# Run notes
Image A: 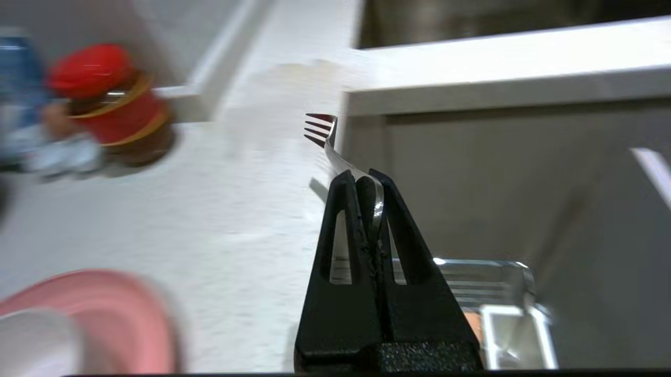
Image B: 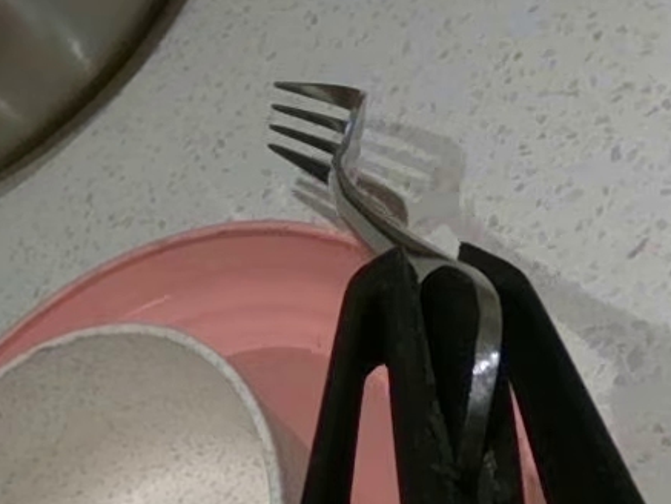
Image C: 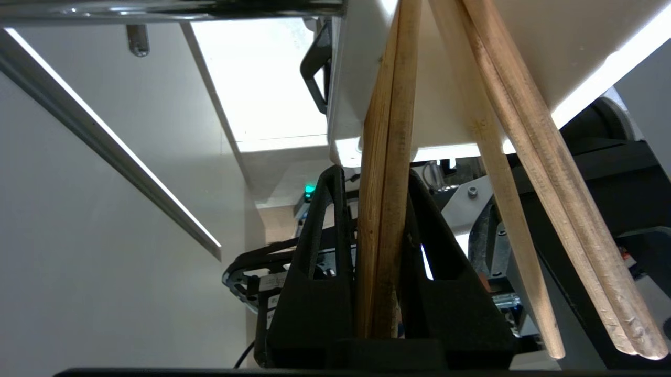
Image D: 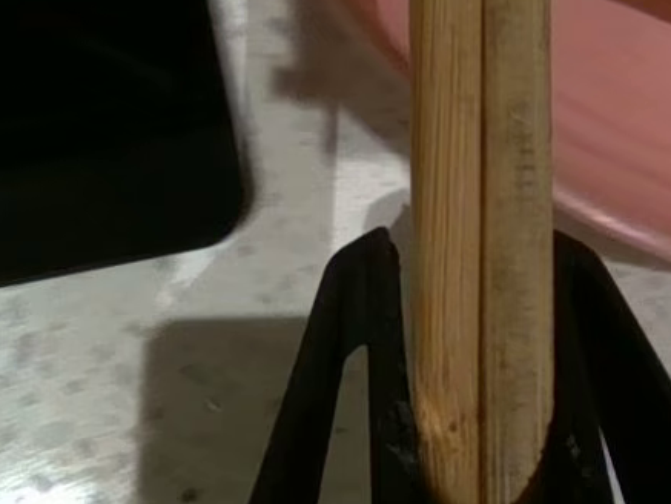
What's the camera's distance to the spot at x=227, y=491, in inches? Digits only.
5.9
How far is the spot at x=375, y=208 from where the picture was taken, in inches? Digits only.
6.2
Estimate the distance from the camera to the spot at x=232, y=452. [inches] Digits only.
6.0
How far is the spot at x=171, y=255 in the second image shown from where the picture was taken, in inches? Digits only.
10.7
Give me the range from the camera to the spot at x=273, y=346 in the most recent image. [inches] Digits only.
6.1
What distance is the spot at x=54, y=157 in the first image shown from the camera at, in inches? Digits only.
15.3
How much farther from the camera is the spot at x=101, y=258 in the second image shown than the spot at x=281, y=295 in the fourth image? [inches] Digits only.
6.8
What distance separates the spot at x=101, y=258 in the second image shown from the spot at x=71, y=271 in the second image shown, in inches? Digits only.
0.5
